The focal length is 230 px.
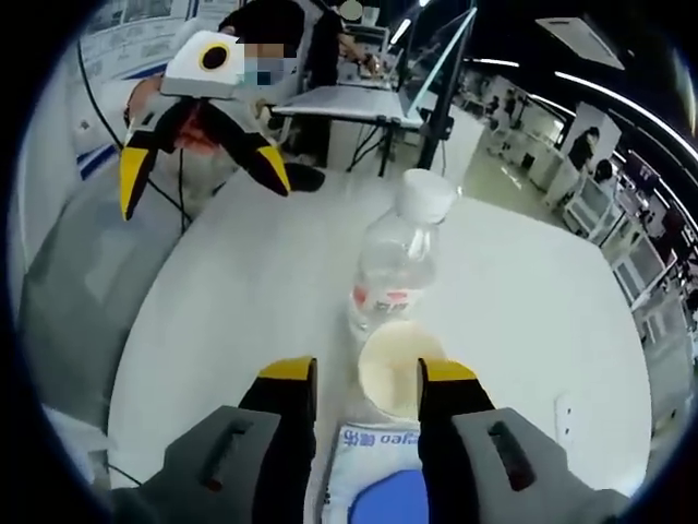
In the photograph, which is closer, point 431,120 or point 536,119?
point 431,120

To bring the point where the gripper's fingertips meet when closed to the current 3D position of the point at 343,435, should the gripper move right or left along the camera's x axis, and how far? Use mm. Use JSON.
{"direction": "left", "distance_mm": 27}

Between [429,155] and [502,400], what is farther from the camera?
[429,155]

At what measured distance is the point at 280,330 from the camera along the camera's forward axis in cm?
22.6

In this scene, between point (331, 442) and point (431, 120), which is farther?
point (431, 120)

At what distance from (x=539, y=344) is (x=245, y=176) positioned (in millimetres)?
607

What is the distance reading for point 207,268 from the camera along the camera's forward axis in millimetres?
258

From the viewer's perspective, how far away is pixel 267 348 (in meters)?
0.209

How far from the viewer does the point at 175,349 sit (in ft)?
0.581

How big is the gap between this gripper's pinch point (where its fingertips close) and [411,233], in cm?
7.1

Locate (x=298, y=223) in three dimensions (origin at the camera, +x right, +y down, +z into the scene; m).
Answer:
(-0.096, -0.049, 0.340)

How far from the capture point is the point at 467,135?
152.3cm

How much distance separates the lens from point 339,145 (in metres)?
1.636

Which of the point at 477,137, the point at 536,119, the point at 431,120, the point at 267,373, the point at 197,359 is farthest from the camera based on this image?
the point at 536,119

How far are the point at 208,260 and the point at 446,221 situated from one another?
1.308ft

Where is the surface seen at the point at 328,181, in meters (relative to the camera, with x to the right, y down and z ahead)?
(-0.063, -0.143, 0.431)

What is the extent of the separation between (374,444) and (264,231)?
11.90 inches

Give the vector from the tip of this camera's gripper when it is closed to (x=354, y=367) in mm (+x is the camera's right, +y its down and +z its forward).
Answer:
(-18, 57, 85)

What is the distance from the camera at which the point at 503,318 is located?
0.276 metres

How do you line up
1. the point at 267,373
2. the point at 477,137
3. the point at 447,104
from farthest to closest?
the point at 477,137, the point at 447,104, the point at 267,373

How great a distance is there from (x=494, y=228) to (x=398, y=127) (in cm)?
28.1

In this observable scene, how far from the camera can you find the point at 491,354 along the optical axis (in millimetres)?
236

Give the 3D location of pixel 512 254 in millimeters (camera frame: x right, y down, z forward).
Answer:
(290, -1, 377)

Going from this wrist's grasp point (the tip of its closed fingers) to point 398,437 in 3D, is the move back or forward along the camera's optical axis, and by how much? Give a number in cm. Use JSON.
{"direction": "forward", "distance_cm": 2.6}

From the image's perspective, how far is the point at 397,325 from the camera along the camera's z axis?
165mm

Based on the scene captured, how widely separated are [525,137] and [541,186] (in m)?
1.249

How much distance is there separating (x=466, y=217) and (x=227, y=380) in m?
0.472
